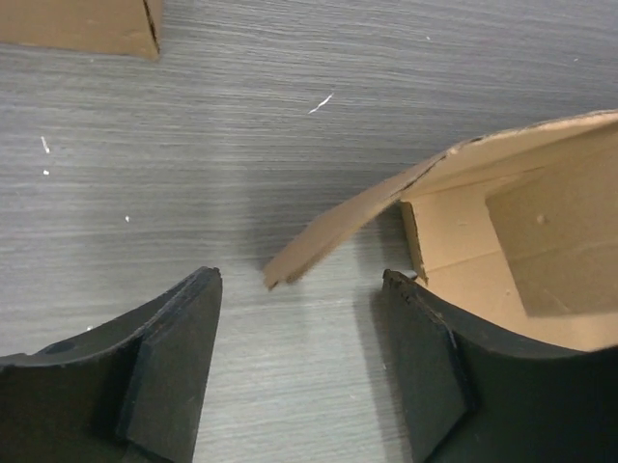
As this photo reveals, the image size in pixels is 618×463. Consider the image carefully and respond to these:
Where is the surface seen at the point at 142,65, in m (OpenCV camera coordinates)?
(-0.113, -0.114, 0.253)

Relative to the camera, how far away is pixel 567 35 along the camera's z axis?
347 millimetres

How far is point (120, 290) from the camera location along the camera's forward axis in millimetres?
241

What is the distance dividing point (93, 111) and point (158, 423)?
22.5 centimetres

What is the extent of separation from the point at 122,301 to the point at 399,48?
27.8 centimetres

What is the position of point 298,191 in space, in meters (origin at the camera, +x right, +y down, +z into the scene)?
(-0.008, -0.030, 0.275)

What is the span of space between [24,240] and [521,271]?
1.135 feet

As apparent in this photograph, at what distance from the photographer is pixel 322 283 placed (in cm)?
27.4

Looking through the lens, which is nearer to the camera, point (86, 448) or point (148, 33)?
point (86, 448)

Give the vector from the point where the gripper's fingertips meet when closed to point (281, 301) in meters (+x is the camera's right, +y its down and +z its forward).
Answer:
(-0.017, 0.029, 0.117)

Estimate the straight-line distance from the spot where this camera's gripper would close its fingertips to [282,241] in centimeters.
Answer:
12.2

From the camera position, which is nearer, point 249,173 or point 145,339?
point 145,339

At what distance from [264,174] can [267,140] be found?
0.081 ft

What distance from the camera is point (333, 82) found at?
28.7 cm

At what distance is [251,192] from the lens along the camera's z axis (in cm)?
26.6

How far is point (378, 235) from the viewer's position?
0.287m

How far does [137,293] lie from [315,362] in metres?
0.129

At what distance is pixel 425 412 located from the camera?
101 mm

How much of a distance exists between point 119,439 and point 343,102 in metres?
0.264

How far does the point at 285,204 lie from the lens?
0.891 feet

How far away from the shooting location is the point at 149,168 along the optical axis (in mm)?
250

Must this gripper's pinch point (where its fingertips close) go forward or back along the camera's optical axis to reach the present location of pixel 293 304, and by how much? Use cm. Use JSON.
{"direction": "forward", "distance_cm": 11.8}

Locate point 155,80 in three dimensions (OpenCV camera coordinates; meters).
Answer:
(-0.104, -0.104, 0.255)

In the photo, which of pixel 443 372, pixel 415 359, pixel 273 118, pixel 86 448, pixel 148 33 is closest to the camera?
pixel 86 448

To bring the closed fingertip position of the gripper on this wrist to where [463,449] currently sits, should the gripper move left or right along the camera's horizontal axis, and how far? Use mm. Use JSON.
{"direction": "right", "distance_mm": 36}

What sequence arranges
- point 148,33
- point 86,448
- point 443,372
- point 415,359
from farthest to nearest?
point 148,33 > point 415,359 > point 443,372 > point 86,448
